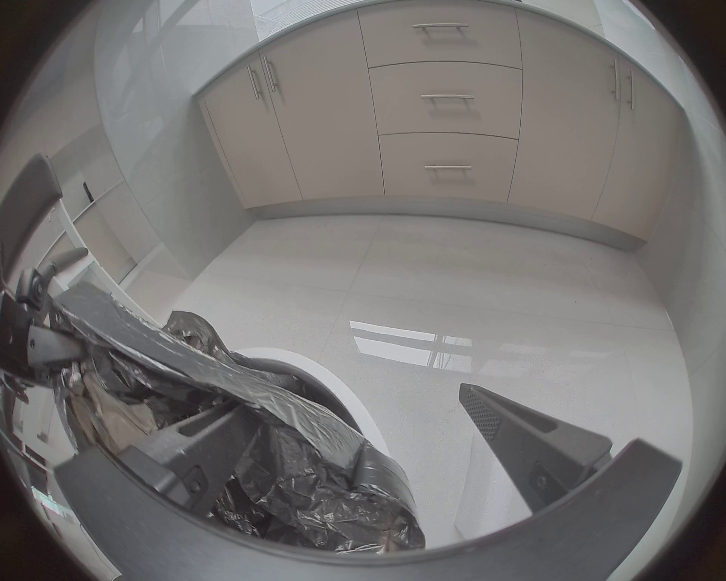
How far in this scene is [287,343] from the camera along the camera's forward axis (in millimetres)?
457

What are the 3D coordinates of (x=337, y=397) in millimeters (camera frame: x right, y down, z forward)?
(-18, 76, 128)

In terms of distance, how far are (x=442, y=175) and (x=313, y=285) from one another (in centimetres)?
55.8

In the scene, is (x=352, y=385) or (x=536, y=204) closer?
(x=352, y=385)

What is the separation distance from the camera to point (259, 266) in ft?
2.307

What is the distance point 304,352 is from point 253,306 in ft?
0.856

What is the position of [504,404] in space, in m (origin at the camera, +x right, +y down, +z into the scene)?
(0.056, 0.045, 0.060)

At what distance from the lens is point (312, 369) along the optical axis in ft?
0.472

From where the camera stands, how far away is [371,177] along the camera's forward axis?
660mm

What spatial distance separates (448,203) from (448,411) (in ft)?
2.257

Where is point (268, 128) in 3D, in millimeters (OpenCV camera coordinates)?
(-373, -638, 586)

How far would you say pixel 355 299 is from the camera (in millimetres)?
519

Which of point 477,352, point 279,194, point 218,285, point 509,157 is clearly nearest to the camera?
point 477,352

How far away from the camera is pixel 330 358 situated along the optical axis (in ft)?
1.359

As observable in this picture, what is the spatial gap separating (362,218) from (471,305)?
585 mm

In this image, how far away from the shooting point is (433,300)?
476 millimetres

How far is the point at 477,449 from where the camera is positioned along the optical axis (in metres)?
0.245

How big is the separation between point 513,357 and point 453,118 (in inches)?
25.79

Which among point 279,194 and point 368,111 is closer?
point 368,111

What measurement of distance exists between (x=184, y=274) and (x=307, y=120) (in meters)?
0.838

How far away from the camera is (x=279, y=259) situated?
0.713 meters

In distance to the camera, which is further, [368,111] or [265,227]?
[265,227]

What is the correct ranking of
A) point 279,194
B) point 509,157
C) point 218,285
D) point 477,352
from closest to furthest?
1. point 477,352
2. point 509,157
3. point 218,285
4. point 279,194
